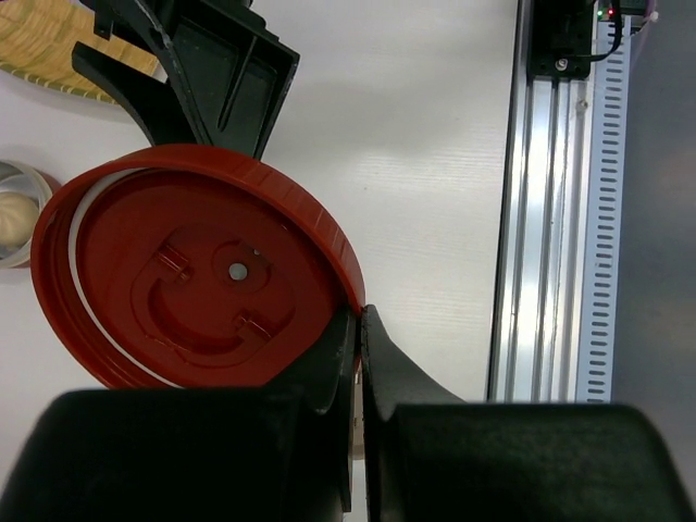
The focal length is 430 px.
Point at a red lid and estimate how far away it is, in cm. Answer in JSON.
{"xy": [201, 271], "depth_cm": 15.7}
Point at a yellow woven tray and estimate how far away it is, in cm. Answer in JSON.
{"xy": [39, 29], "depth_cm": 49.0}
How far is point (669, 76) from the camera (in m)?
0.49
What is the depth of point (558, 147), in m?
0.49
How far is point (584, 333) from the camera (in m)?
0.47
